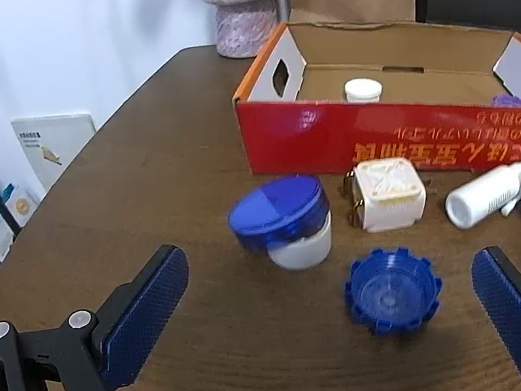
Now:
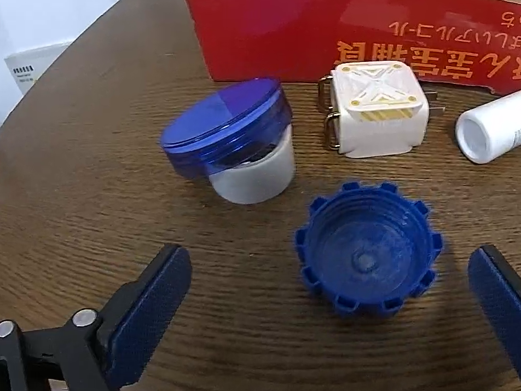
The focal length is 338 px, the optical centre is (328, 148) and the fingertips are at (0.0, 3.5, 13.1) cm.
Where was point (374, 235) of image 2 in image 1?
[394, 282]
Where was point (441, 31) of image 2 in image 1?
[432, 132]
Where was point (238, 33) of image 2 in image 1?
[276, 138]
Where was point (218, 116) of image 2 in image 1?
[277, 208]
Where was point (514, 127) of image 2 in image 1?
[489, 199]
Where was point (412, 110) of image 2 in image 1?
[414, 196]
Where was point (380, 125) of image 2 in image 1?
[392, 208]
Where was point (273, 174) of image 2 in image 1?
[318, 248]
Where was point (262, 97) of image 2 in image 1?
[310, 195]
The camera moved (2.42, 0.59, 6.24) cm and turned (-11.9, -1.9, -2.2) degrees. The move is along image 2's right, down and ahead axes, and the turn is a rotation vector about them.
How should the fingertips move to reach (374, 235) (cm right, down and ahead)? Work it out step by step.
Same point in image 1: (394, 282)
Lens distortion: too large to triangulate
Estimated depth ≈ 13.4 cm
Right of the camera = (x - centre x) · depth / focal length = (374 - 328) · 13.4 / 338 = 1.8 cm
Down from the camera = (y - centre y) · depth / focal length = (235 - 148) · 13.4 / 338 = 3.4 cm
From the fingertips = (right, down, depth) - fingertips = (1.8, 3.4, 13.4) - (0.0, 3.5, 13.1) = (1.8, -0.1, 0.3) cm
Between the fingers? yes
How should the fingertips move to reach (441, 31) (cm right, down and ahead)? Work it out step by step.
Same point in image 1: (432, 132)
Lens distortion: too large to triangulate
Estimated depth ≈ 17.1 cm
Right of the camera ≈ 6.3 cm
Down from the camera ≈ -6.5 cm
From the fingertips = (right, down, depth) - fingertips = (6.3, -6.5, 17.1) - (0.0, 3.5, 13.1) = (6.3, -10.0, 4.0) cm
Between the fingers? no
